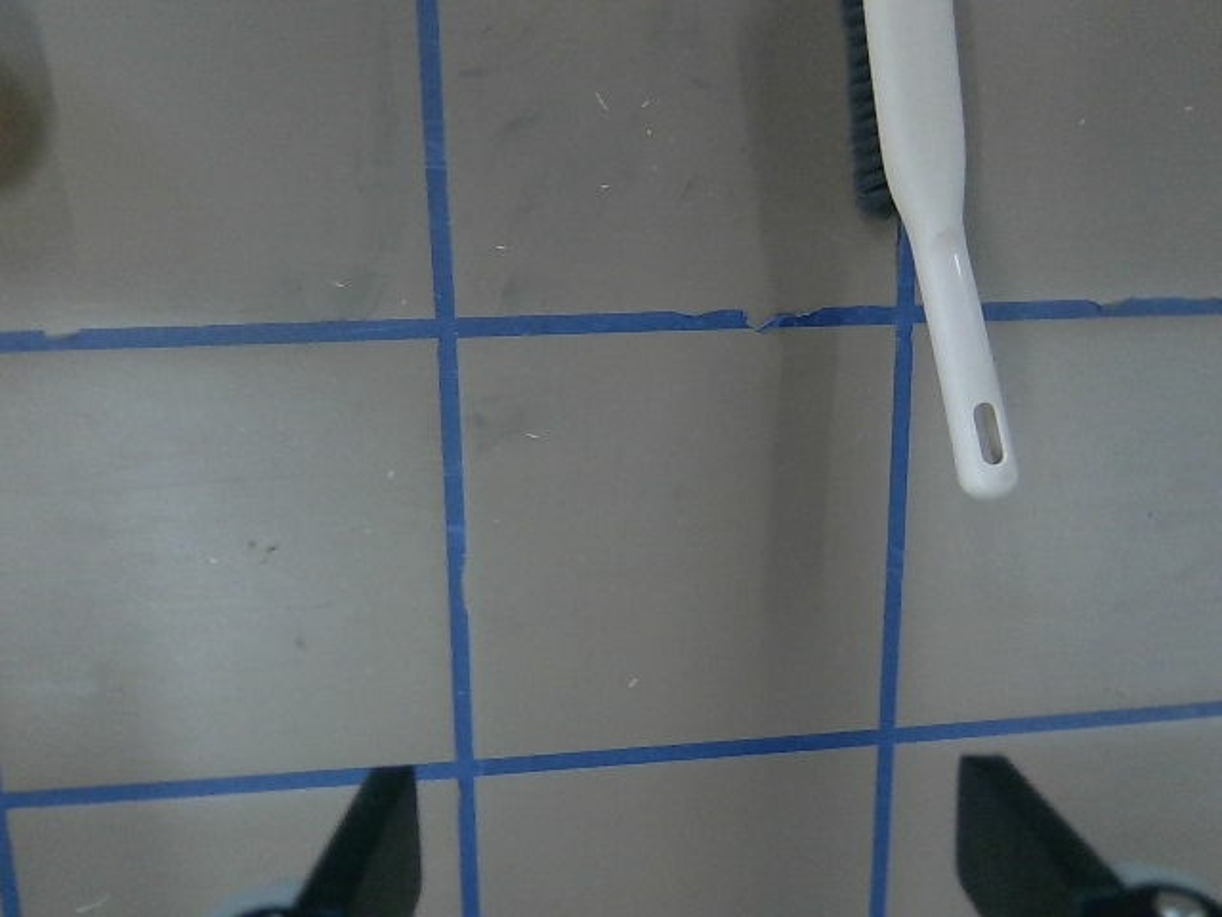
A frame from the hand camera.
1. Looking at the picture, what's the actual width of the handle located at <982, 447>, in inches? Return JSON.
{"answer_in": 1.0}
